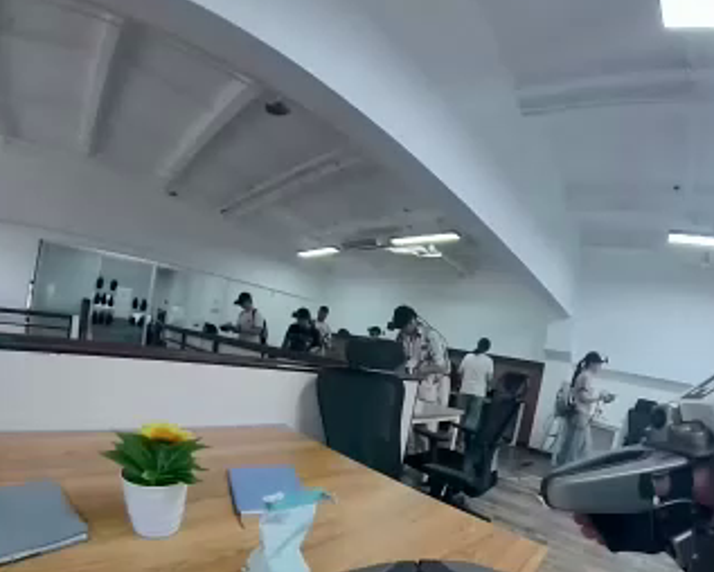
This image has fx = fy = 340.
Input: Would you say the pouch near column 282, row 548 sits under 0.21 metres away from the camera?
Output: No
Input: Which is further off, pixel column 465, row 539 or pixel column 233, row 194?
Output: pixel column 233, row 194
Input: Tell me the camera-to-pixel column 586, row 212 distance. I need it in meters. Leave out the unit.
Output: 3.60
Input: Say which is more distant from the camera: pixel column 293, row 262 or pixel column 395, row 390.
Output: pixel column 293, row 262
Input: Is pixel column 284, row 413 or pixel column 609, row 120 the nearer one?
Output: pixel column 284, row 413
